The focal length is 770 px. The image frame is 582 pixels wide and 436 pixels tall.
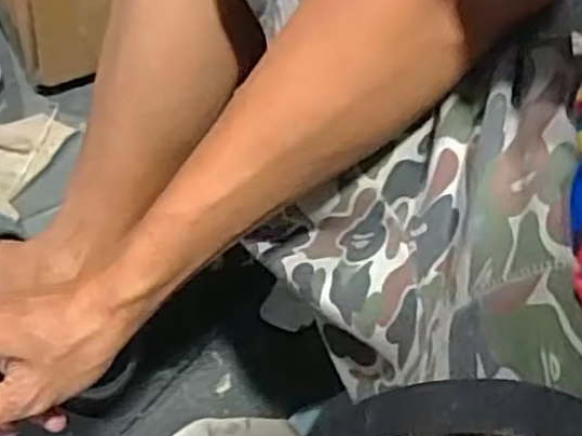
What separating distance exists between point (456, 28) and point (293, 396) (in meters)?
0.419

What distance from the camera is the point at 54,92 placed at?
0.809m

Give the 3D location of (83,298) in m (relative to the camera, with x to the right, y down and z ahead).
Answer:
(-0.116, 0.045, 0.417)

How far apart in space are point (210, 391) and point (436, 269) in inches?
14.43

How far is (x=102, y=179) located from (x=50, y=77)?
10.93 inches

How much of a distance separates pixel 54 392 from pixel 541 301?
0.253 meters

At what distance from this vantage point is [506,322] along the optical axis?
0.317 metres

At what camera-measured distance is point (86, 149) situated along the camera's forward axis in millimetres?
558

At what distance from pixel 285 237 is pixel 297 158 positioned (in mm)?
123

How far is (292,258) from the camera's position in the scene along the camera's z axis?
498mm

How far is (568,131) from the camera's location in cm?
36.7

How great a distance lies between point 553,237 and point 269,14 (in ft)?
0.758

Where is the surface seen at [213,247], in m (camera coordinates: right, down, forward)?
(-0.043, 0.017, 0.421)

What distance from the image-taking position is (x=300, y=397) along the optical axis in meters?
0.719

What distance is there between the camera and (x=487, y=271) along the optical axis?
1.154 feet

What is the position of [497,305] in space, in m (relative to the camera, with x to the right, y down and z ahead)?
(0.082, 0.037, 0.331)

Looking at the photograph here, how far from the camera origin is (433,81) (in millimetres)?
406

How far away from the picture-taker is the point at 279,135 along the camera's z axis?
401 mm
